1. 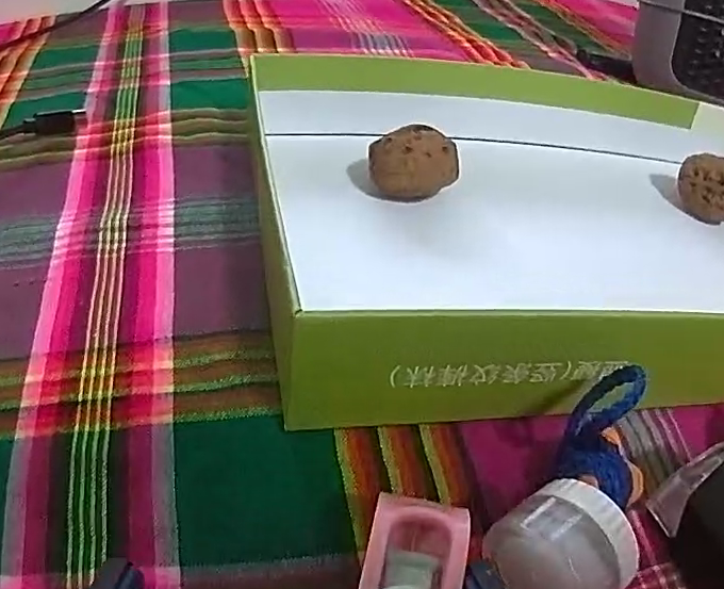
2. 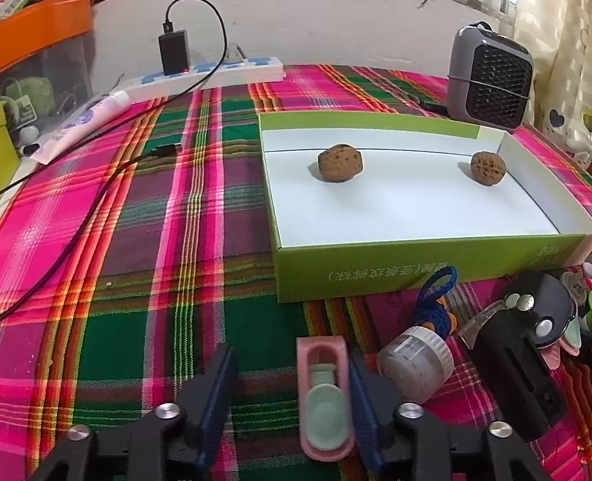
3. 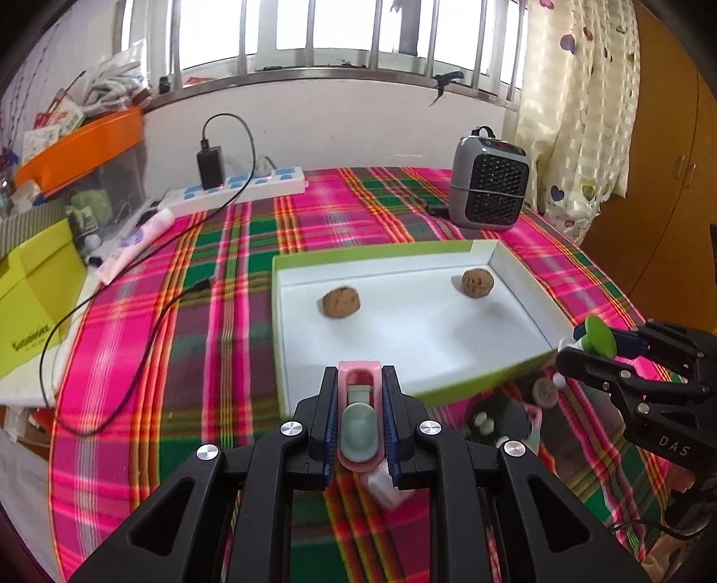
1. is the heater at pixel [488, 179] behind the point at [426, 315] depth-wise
yes
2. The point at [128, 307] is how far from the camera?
222 millimetres
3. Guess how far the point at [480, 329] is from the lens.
230 millimetres
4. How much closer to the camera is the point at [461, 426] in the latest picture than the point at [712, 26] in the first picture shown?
153 millimetres
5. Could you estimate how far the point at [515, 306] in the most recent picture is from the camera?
252 millimetres
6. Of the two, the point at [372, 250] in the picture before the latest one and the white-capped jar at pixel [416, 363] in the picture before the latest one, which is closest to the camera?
the white-capped jar at pixel [416, 363] in the picture before the latest one
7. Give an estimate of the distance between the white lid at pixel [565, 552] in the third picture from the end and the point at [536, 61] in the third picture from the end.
337 millimetres
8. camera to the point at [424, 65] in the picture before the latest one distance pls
583 millimetres
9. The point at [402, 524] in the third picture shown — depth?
122 millimetres
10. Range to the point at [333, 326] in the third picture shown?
224 millimetres
